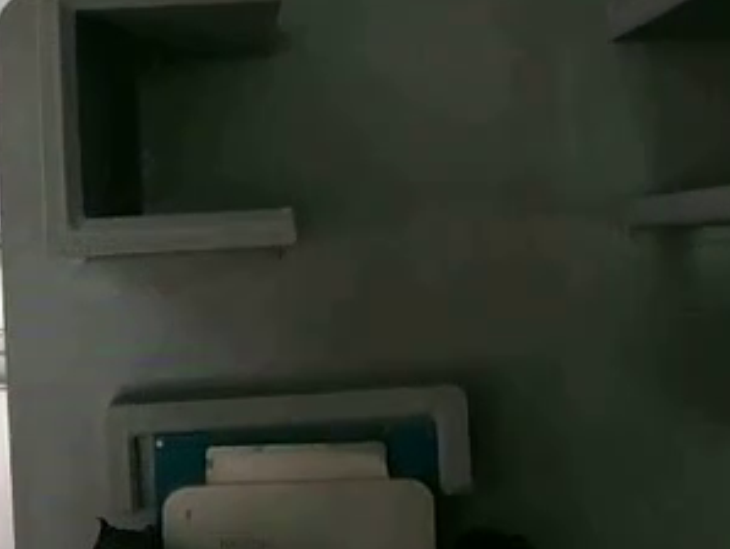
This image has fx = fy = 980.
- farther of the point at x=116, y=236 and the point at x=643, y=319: the point at x=643, y=319
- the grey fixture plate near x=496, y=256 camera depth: 17.3 centimetres
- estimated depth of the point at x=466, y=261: 17.2 centimetres
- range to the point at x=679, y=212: 16.0 centimetres
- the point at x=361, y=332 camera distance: 17.0 centimetres
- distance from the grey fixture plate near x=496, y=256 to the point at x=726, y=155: 4.5 centimetres
